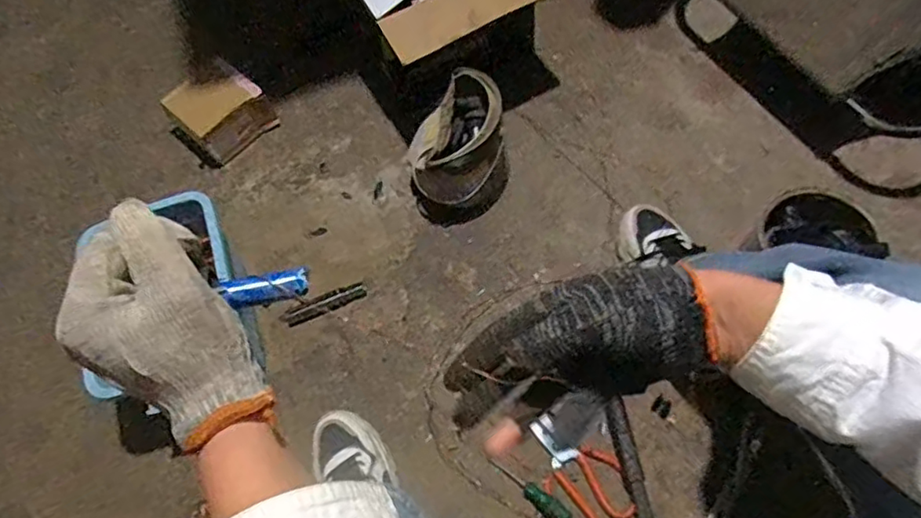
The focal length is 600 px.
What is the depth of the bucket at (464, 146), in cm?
91.2
